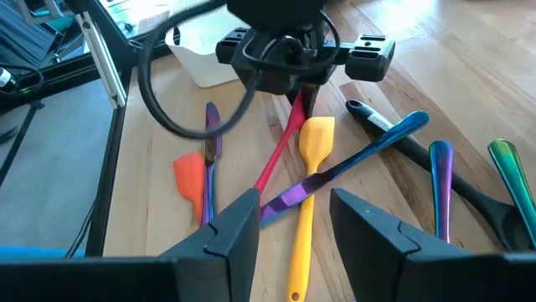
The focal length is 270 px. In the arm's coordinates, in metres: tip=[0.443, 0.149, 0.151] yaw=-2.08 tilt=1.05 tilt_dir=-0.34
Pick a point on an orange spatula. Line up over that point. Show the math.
Orange spatula: at (190, 178)
Where the gripper would land: (336, 283)
Error right in the image: about -0.150 m
Error up in the image: about 0.118 m
Image right, in the arm's axes = (cos(yaw), sin(yaw)) = (cos(-2.08), sin(-2.08)) = (-0.487, -0.873)
Image up, in the arm's axes = (-sin(yaw), cos(yaw)) = (0.873, -0.487)
Move = error right * image right + error up * image up = -0.150 * (-0.487, -0.873) + 0.118 * (0.873, -0.487) = (0.176, 0.073) m
Goal = tip + move = (0.443, 0.149) + (0.176, 0.073) = (0.619, 0.222) m
Length of the move = sqrt(0.176^2 + 0.073^2) = 0.191 m
Lined up to begin with (within 0.02 m)? 0.191 >= 0.02, so no
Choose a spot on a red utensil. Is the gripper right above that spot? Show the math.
Red utensil: at (279, 147)
Where the gripper would land: (336, 283)
Error right in the image: about -0.044 m
Error up in the image: about 0.146 m
Image right, in the arm's axes = (cos(yaw), sin(yaw)) = (cos(-2.08), sin(-2.08)) = (-0.487, -0.873)
Image up, in the arm's axes = (-sin(yaw), cos(yaw)) = (0.873, -0.487)
Move = error right * image right + error up * image up = -0.044 * (-0.487, -0.873) + 0.146 * (0.873, -0.487) = (0.149, -0.033) m
Goal = tip + move = (0.443, 0.149) + (0.149, -0.033) = (0.592, 0.116) m
Length of the move = sqrt(0.149^2 + (-0.033)^2) = 0.153 m
Lined up (within 0.02 m)? 0.153 >= 0.02, so no
